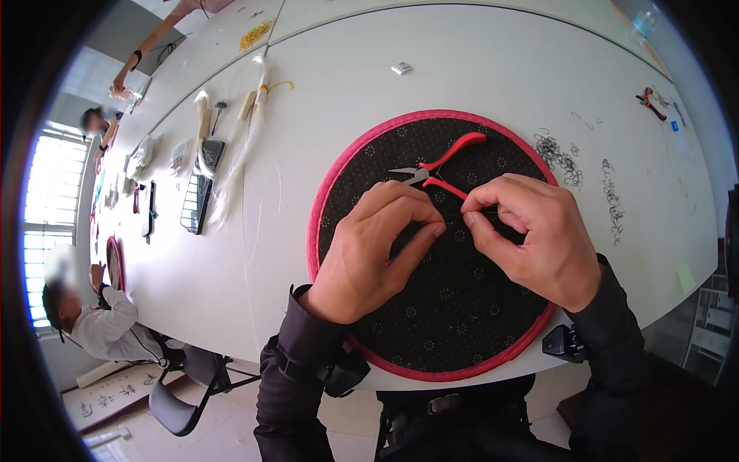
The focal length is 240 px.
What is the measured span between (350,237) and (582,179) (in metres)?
0.29

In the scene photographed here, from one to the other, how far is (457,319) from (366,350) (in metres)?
0.10

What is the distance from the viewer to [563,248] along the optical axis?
0.398 feet

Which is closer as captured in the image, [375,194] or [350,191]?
[375,194]

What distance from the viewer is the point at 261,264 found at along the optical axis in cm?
28.7

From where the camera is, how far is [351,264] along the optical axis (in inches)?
6.29

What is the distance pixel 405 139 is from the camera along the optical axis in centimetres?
24.1

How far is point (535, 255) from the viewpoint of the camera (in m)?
0.14

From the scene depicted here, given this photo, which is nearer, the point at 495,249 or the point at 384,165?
the point at 495,249

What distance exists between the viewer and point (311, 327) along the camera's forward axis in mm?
184

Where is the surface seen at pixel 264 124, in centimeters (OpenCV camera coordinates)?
(-17.9, -17.7, 28.5)

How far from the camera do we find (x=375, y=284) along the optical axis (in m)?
0.17

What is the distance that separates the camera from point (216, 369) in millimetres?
753

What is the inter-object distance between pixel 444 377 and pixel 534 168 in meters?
0.25

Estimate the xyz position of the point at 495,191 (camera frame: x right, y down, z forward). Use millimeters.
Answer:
(76, -36, 147)

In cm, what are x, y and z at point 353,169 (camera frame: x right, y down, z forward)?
(-3.5, -8.2, 25.1)

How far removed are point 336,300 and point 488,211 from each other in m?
0.14

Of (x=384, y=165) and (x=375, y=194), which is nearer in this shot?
(x=375, y=194)

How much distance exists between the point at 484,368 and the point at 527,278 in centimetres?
13.4

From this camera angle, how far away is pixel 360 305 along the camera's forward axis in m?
0.18

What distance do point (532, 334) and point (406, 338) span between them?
14.3cm
